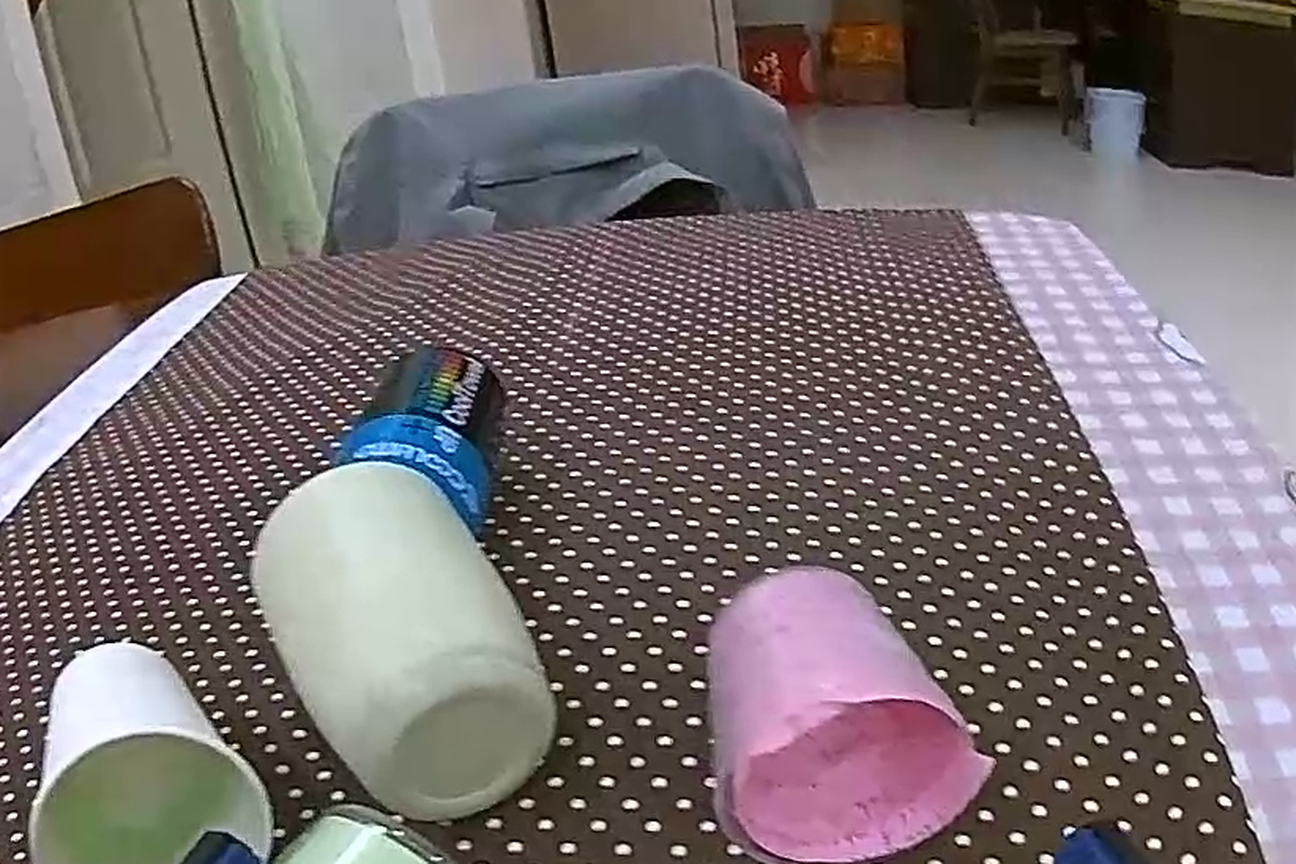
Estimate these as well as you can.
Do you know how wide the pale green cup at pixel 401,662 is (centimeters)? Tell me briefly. Around 7 cm across.
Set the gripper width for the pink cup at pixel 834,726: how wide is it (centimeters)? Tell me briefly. 6 cm wide.
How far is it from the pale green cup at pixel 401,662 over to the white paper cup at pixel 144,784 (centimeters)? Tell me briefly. ~9 cm
